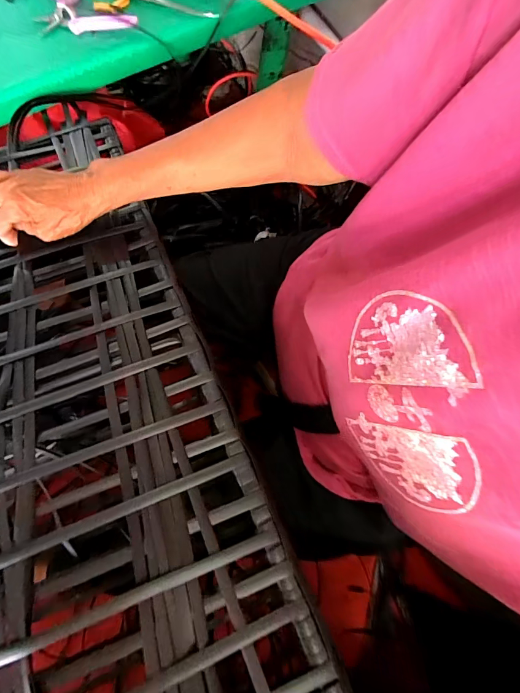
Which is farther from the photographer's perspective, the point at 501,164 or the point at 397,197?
the point at 397,197

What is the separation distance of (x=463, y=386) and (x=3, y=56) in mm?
651

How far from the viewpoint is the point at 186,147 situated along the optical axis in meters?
0.313

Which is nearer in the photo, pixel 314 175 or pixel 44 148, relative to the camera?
pixel 314 175

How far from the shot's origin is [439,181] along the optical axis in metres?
0.213

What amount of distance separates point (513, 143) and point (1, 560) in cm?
40.3

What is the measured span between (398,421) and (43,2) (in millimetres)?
721

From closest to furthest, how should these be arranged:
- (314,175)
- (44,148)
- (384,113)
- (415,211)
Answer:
(384,113) < (415,211) < (314,175) < (44,148)

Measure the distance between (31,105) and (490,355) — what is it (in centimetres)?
58.9

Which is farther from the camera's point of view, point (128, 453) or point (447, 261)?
point (128, 453)

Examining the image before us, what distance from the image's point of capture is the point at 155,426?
0.296 m

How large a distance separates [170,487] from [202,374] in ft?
0.312

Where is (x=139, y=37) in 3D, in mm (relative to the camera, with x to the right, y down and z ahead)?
(-175, -448, 441)

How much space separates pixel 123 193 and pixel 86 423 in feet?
0.725

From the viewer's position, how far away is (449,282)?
0.649 feet

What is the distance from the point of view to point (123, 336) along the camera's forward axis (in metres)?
0.320

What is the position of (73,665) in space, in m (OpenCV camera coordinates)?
(-0.129, 0.211, 0.246)

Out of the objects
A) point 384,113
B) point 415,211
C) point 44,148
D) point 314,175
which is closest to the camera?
point 384,113

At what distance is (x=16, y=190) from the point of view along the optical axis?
294mm

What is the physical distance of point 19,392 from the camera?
0.977 ft

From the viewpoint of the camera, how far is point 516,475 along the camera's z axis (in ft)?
0.666

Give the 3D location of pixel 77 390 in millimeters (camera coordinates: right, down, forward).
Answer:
(-165, 37, 298)

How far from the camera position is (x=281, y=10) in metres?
0.473
